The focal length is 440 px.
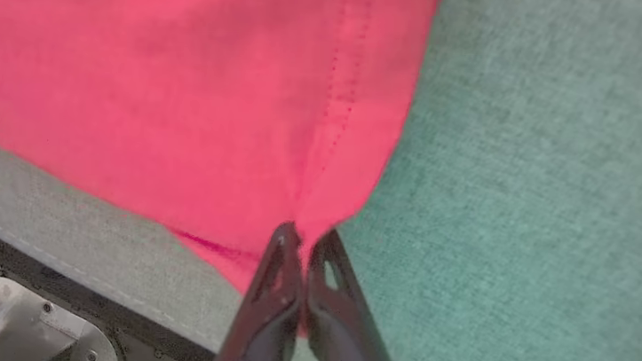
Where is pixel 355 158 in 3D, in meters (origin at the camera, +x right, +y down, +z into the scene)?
(0.008, -0.005, 0.109)

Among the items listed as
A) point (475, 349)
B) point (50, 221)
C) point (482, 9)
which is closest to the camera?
point (482, 9)

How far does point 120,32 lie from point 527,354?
14.2 centimetres

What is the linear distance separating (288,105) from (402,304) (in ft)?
0.212

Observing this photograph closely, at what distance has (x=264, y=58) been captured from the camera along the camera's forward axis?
11.0cm

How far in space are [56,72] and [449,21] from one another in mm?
109

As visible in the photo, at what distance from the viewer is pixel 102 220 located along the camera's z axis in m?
0.142

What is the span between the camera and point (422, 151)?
0.113 metres

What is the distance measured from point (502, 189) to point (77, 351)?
35.2cm

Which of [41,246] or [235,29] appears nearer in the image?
[235,29]

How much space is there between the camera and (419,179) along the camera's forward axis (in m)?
0.115

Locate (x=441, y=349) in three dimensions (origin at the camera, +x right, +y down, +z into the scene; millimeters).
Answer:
(35, 49, 126)

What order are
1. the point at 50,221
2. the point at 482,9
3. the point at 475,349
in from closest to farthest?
the point at 482,9
the point at 475,349
the point at 50,221

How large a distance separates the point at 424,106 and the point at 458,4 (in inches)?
0.95

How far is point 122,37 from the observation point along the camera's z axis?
0.117 metres

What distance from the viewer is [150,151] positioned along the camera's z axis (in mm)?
124

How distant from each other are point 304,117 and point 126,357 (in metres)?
0.312

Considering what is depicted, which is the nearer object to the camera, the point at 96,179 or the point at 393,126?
the point at 393,126

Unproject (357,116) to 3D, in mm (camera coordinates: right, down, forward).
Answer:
(9, -16, 110)

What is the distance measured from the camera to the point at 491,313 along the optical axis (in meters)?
0.120

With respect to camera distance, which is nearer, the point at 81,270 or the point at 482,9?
the point at 482,9

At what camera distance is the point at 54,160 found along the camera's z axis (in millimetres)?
133

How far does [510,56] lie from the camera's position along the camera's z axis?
0.342 feet
